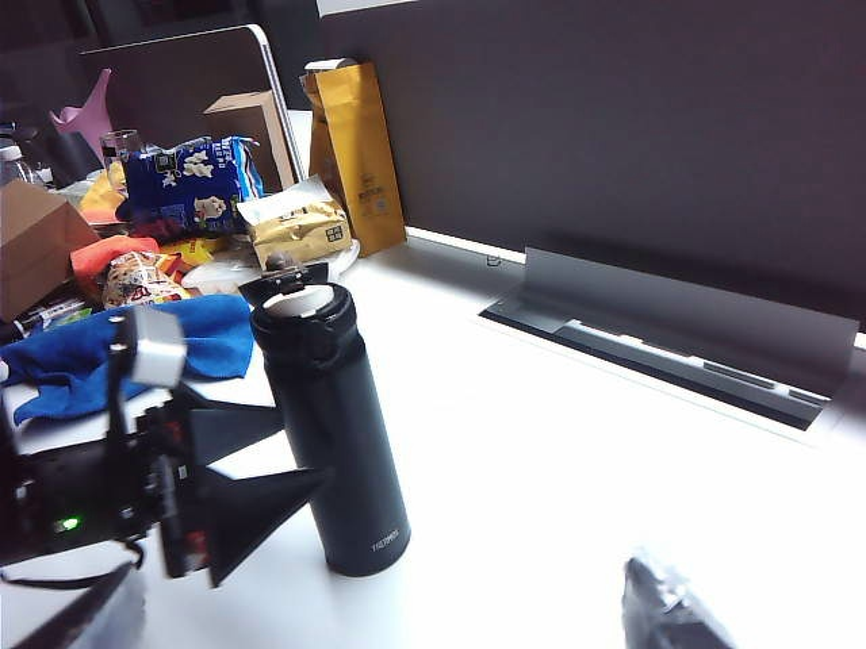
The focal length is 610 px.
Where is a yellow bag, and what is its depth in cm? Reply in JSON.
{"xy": [355, 149], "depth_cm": 90.1}
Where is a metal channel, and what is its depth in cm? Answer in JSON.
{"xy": [677, 331], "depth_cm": 64.5}
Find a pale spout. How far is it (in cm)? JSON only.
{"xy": [291, 303], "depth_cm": 35.6}
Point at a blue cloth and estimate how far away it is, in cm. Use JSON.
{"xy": [83, 356], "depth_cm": 72.1}
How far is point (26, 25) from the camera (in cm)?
236.8
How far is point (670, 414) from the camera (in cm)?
53.7
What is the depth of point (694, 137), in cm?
58.2
